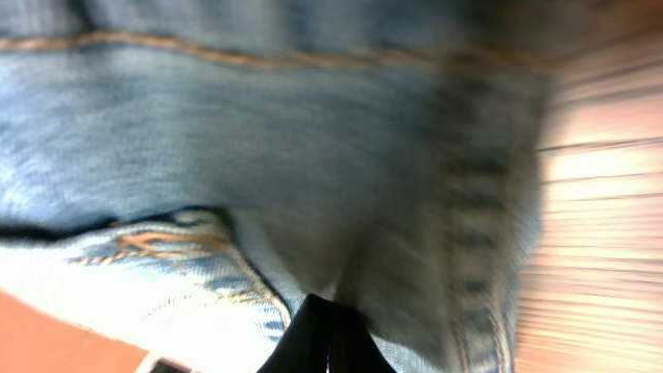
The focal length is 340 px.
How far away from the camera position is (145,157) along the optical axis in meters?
0.11

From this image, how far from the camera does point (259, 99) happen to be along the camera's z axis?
0.270 feet

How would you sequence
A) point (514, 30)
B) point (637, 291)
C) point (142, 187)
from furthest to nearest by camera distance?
1. point (142, 187)
2. point (637, 291)
3. point (514, 30)

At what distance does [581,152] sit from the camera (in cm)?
6.5

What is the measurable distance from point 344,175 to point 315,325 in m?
0.04

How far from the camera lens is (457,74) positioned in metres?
0.06

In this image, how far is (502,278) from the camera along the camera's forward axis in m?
0.10

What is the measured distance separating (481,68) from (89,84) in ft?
0.36

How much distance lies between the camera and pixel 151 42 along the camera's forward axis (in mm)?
83

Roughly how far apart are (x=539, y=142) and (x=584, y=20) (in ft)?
0.07

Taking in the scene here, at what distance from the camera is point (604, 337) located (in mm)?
98

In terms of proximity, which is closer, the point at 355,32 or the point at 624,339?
the point at 355,32

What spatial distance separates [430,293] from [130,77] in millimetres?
108

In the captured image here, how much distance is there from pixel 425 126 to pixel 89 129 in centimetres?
11.2

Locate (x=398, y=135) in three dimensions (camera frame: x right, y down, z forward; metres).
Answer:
(0.015, -0.011, 0.076)

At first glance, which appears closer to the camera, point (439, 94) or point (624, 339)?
point (439, 94)

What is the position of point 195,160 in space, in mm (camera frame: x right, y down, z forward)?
(-42, -8, 104)

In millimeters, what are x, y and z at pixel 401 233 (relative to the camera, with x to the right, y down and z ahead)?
(20, 13, 94)

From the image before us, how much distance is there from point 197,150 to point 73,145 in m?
0.06

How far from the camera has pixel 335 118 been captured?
0.08 m

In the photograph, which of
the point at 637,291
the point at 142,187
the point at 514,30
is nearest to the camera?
the point at 514,30

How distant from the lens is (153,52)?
0.09m

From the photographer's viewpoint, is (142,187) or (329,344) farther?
(142,187)
